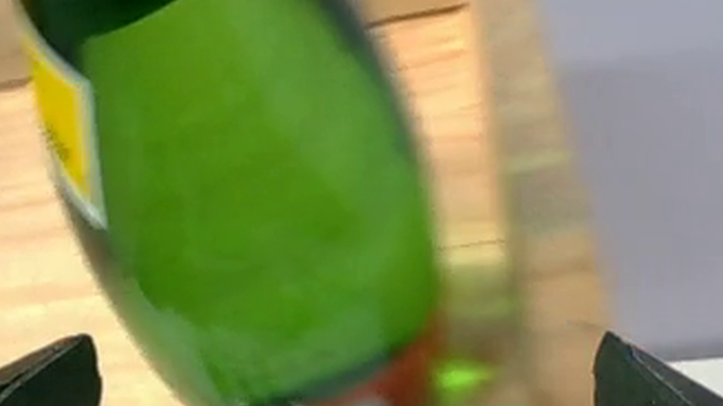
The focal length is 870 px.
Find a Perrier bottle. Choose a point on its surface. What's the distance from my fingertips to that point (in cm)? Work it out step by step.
Where the fingertips would meet: at (342, 359), depth ≈ 14.9 cm
Perrier bottle: at (234, 157), depth ≈ 13.1 cm
Ahead = object depth − fingertip depth = 13.1 − 14.9 = -1.8 cm
Right of the fingertips ≈ -1.6 cm
Down from the fingertips ≈ -3.3 cm
Straight-line distance = √(ahead² + right² + down²) = √((-1.8)² + (-1.6)² + (-3.3)²) = 4.1 cm
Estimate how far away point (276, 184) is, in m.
0.135
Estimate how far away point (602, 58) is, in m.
0.488
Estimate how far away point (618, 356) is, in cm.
13.4
